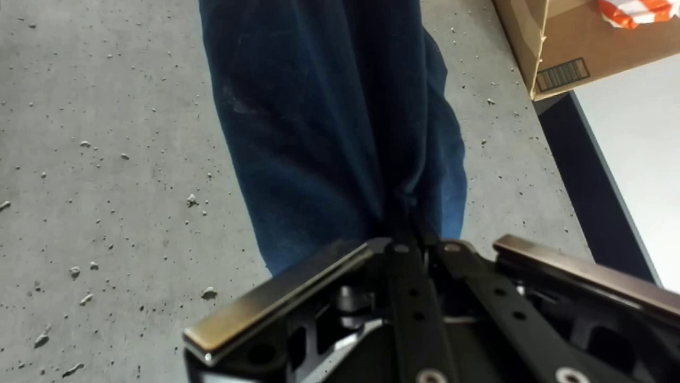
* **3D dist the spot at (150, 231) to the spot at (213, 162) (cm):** 10.2
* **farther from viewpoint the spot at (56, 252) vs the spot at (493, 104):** spot at (493, 104)
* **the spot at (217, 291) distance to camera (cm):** 40.1
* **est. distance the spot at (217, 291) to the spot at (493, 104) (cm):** 44.0
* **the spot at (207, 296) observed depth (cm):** 39.8
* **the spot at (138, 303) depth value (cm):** 38.5
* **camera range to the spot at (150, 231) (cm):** 41.2
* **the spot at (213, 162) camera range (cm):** 45.3
